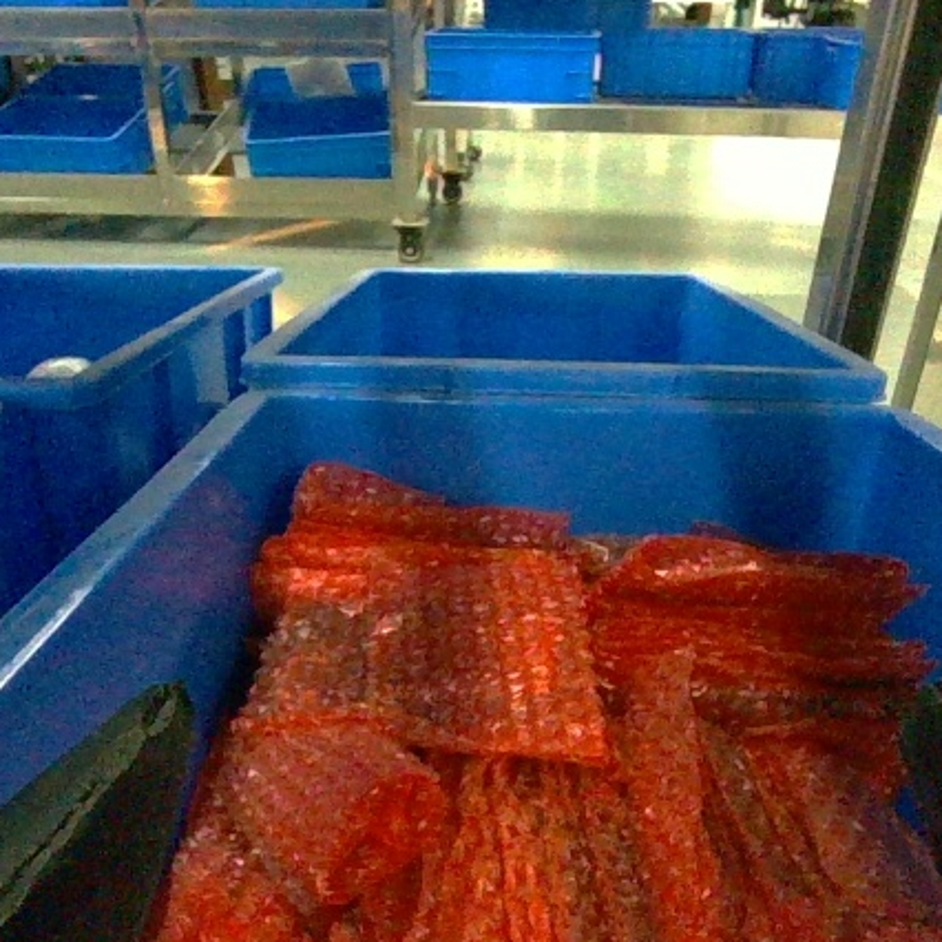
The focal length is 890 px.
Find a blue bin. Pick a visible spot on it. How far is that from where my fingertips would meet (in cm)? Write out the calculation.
Where the fingertips would meet: at (541, 709), depth ≈ 10.1 cm
Blue bin: at (405, 332), depth ≈ 90.6 cm
Ahead = object depth - fingertip depth = 90.6 - 10.1 = 80.5 cm
Right of the fingertips ≈ -6.7 cm
Down from the fingertips ≈ -20.2 cm
Distance = √(ahead² + right² + down²) = √(80.5² + (-6.7)² + (-20.2)²) = 83.3 cm
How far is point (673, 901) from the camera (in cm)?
26.5
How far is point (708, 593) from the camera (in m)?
0.399
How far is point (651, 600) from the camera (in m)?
0.406
